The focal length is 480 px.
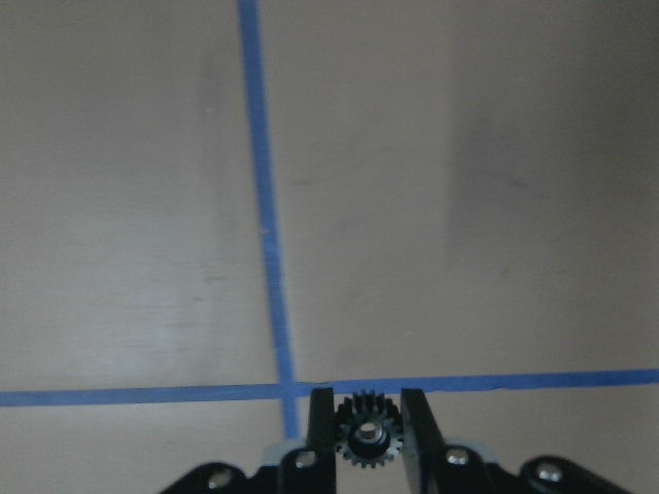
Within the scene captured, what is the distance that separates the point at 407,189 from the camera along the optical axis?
0.25 meters

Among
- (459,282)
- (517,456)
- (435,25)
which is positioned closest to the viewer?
(435,25)

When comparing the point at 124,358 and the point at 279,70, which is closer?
the point at 279,70

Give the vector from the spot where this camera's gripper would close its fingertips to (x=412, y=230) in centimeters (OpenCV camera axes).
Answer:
(3.1, -6.7, 9.7)

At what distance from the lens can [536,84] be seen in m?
0.24

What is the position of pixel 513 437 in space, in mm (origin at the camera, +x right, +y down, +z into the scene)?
(108, 114, 285)

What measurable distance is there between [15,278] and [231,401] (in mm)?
140

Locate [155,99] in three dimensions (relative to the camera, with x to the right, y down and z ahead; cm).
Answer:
(-8.9, -7.5, 24.4)

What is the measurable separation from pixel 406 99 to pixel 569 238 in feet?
0.38

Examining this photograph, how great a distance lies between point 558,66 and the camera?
236 millimetres

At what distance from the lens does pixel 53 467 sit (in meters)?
0.30

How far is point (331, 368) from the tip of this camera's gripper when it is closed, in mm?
118

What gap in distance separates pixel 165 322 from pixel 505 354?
194mm

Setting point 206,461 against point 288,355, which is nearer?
point 288,355

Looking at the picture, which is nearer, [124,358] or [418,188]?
[418,188]

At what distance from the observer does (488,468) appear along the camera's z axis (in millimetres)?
107

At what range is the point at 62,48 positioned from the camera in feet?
0.79

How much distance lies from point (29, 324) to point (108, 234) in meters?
0.07

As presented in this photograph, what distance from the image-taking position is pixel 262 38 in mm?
236

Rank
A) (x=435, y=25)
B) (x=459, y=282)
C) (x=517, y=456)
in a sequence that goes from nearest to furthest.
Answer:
(x=435, y=25) → (x=459, y=282) → (x=517, y=456)

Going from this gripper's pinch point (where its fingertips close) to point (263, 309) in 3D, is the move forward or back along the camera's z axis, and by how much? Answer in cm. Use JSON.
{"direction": "forward", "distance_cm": 10.9}

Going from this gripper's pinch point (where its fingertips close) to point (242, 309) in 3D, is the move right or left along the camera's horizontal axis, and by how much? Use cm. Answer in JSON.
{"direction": "left", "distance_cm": 6.2}

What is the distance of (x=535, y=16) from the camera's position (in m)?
0.23

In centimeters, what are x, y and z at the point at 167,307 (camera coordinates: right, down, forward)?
(-9.3, 3.4, 27.0)

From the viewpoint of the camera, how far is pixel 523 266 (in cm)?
26.0

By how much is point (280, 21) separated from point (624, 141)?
18.4 centimetres

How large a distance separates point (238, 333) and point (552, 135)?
19.9 cm
